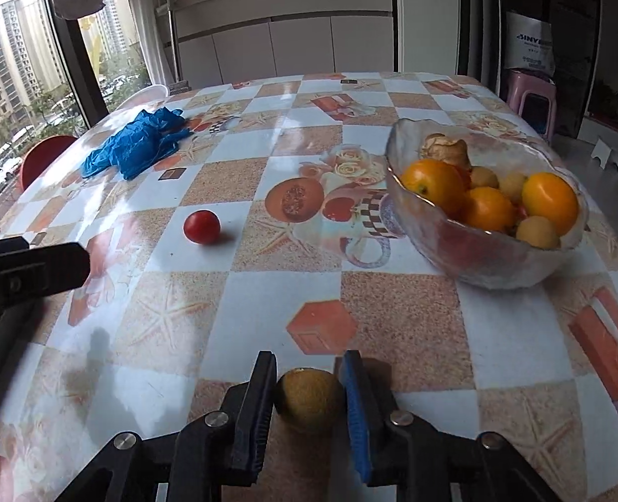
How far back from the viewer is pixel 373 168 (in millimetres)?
237

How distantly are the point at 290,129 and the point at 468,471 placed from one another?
0.315m

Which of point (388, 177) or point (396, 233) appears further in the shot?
point (396, 233)

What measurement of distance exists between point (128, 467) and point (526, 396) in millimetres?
155

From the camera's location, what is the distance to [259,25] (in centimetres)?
116.8

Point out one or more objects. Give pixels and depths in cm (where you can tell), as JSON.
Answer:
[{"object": "glass fruit bowl", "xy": [489, 256]}, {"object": "small yellow-brown fruit", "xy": [308, 404], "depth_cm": 9.6}]

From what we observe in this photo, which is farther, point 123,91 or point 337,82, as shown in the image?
point 123,91

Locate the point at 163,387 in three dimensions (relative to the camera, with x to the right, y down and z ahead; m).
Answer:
(-0.070, 0.064, 0.125)

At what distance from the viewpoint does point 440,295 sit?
0.149m

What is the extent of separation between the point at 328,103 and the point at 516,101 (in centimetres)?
136.5

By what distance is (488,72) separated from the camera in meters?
1.067

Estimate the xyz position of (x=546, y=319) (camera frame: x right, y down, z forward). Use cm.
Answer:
(13.1, 3.4, 12.9)

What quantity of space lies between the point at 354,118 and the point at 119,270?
0.273 metres

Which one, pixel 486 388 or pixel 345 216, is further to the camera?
pixel 345 216

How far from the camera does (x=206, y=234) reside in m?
0.185

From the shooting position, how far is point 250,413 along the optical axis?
0.077 metres

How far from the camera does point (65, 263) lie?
0.095 m

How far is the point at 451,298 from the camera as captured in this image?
147 mm
